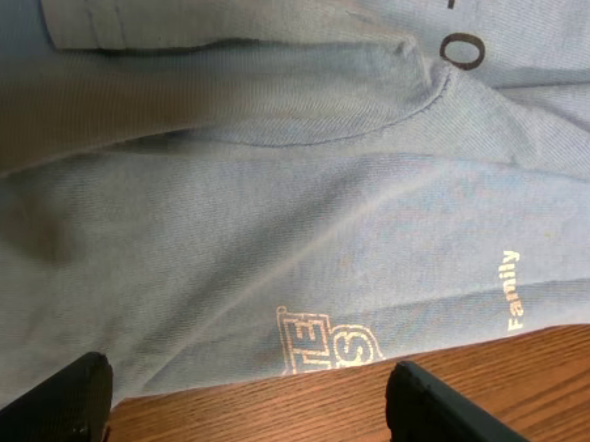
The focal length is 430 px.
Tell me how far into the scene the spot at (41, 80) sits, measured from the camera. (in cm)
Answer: 10.0 cm
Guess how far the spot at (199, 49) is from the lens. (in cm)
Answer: 10.9 cm
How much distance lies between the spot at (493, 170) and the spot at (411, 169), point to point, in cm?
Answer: 3.2 cm
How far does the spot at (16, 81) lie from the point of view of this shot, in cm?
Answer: 9.8 cm
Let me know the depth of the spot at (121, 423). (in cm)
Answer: 15.2 cm
